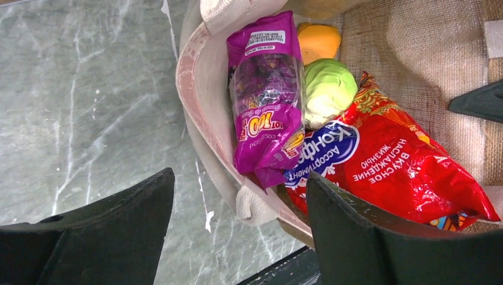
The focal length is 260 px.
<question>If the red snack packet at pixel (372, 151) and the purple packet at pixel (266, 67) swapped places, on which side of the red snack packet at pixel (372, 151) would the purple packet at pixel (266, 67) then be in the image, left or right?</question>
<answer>right</answer>
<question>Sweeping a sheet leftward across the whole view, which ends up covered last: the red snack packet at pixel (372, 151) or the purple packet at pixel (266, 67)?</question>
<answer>the purple packet</answer>
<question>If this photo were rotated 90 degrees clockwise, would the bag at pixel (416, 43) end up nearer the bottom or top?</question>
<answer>bottom</answer>
